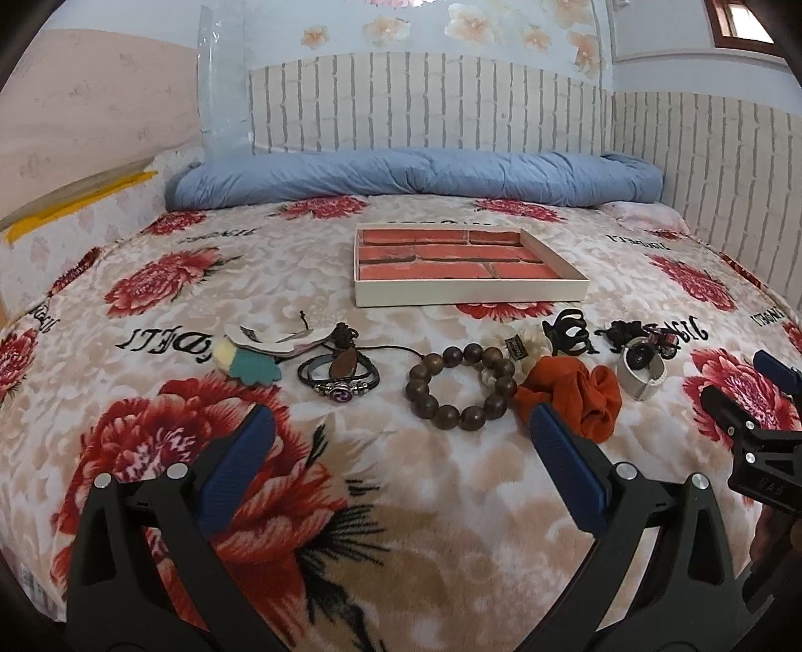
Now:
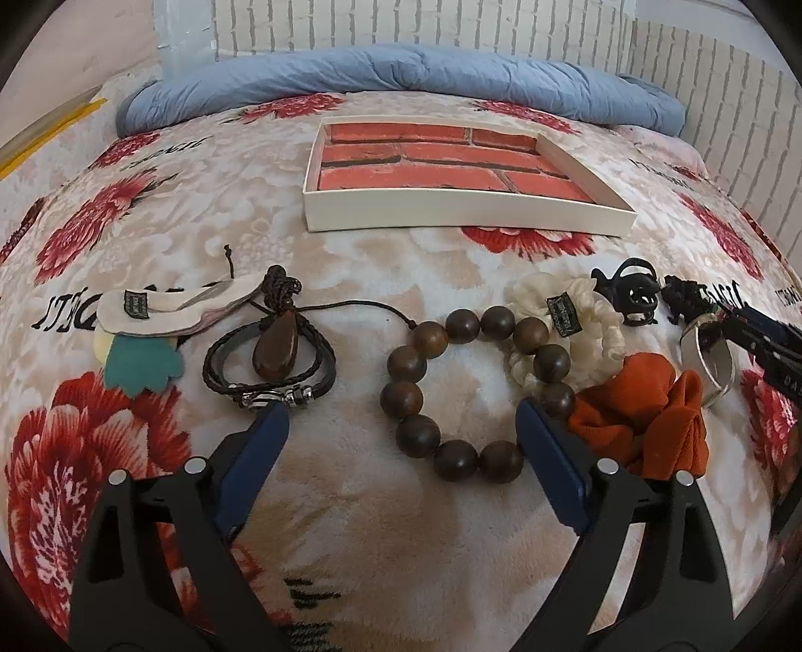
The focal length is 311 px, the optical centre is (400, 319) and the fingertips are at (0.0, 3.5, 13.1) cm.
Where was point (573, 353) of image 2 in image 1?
[523, 368]
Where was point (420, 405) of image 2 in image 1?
[427, 391]
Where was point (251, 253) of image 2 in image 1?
[318, 317]
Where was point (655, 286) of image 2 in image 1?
[585, 325]
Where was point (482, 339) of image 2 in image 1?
[464, 364]
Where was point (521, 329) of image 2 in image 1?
[485, 353]
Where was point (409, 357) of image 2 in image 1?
[421, 370]
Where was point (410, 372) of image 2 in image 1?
[421, 377]
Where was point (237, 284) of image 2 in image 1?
[315, 332]
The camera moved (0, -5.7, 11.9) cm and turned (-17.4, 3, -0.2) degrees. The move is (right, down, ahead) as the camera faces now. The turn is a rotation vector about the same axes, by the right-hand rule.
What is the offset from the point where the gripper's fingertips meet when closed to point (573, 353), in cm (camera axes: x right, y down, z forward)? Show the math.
Match in image 1: (523, 368)
Lens distortion: large, but it has little effect on this depth
Corrected for the turn = (523, 368) rotated by (17.4, -3, 0.2) degrees = (504, 273)
Shift in y = 273 - 353 = -80 px
Pixels from centre = 273 - 319 = -46 px
Depth = (focal length · move down - pixels from centre · move ahead) / shift = (311 · (-5.7) - (-46) · 11.9) / (-80) = (-1772.7 - (-547.4)) / (-80) = -1225.3 / (-80) = 15.3 cm
Right of the camera ≈ 9.7 cm
Down from the camera ≈ 1.9 cm
Offset = (right, down, depth) - fingertips = (9.7, 1.9, 15.3) - (0.0, 3.5, 13.1) = (9.7, -1.6, 2.2) cm
Between the fingers? no
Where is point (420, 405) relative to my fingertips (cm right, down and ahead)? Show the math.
Match in image 1: (427, 391)
Lens distortion: small
Corrected for the turn = (427, 391) rotated by (17.4, -3, 0.2) degrees = (410, 295)
Shift in y = 295 - 405 = -110 px
Pixels from centre = 295 - 319 = -24 px
Depth = (focal length · move down - pixels from centre · move ahead) / shift = (311 · (-5.7) - (-24) · 11.9) / (-110) = (-1772.7 - (-285.6)) / (-110) = -1487.1 / (-110) = 13.5 cm
Right of the camera ≈ 0.9 cm
Down from the camera ≈ 3.9 cm
Offset = (right, down, depth) - fingertips = (0.9, 3.9, 13.5) - (0.0, 3.5, 13.1) = (0.9, 0.4, 0.4) cm
Between the fingers? yes
